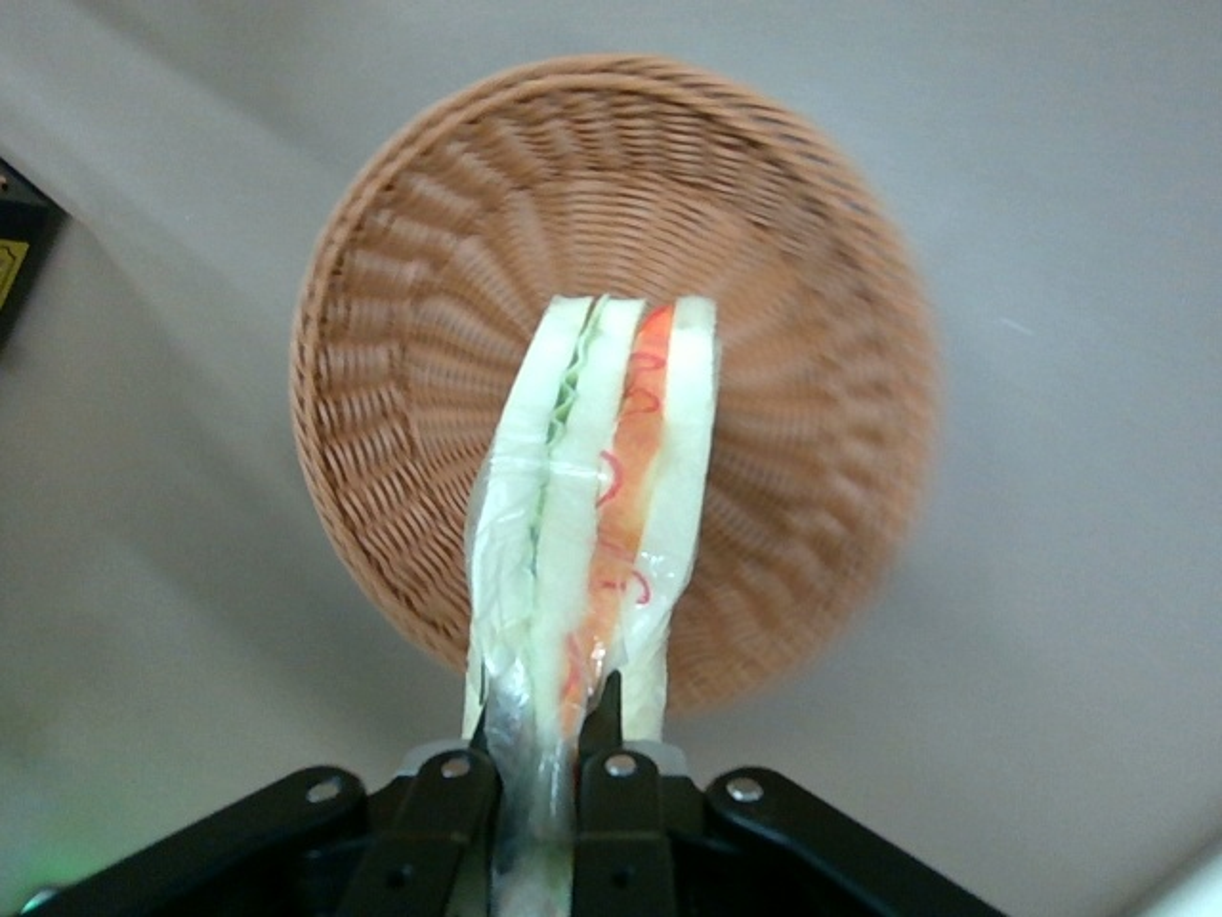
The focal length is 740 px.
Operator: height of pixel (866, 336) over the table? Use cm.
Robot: 4.2 cm
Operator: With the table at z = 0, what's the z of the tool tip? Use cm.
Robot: 22.8 cm
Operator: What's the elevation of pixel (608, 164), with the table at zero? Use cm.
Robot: 1.6 cm
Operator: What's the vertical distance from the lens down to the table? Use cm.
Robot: 37.2 cm
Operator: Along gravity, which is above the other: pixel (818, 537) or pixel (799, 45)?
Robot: pixel (818, 537)
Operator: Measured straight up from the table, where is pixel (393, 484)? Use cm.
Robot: 2.7 cm
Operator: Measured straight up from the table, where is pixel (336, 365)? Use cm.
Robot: 4.2 cm
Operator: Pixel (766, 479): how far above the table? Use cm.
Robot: 1.6 cm
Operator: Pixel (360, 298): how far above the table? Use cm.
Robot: 3.8 cm
